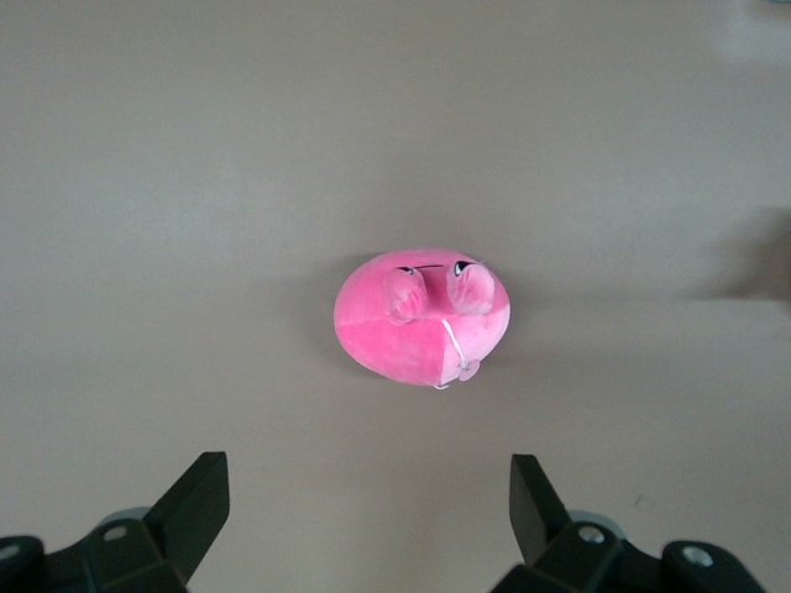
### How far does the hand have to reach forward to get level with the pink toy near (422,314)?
It's 0.273 m.

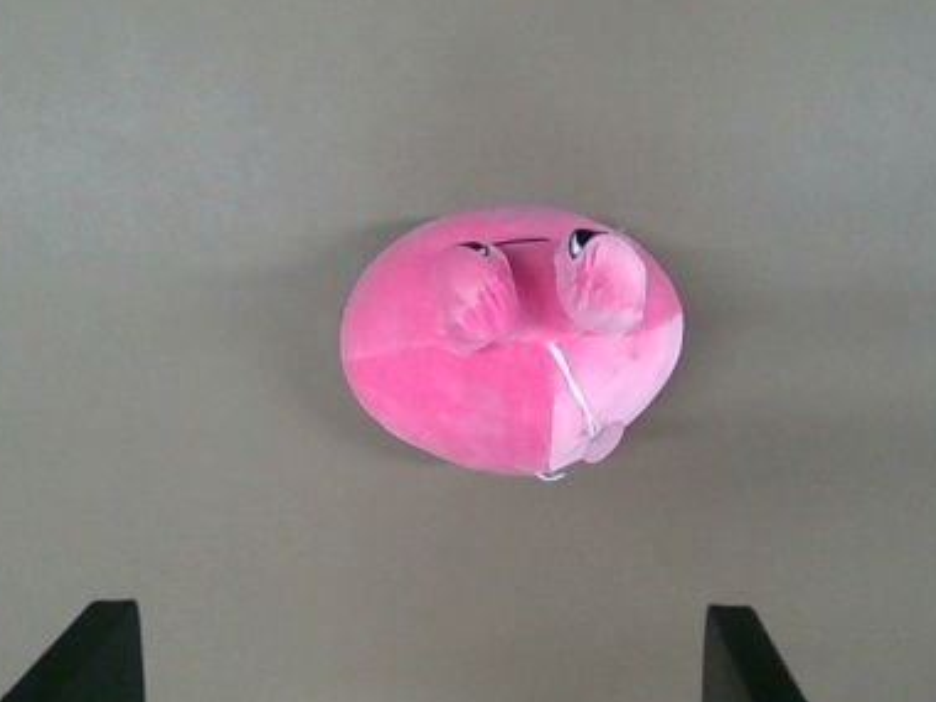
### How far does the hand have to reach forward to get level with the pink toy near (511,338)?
It's 0.302 m.

